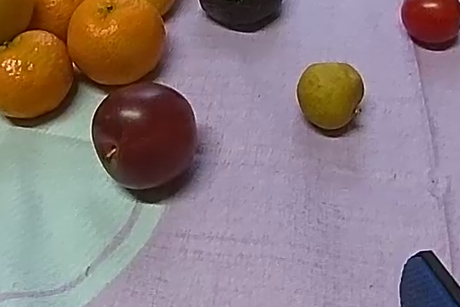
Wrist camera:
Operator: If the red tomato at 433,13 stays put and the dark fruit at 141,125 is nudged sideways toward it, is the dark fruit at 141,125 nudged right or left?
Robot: Right.
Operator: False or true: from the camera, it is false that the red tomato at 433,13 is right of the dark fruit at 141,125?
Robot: False.
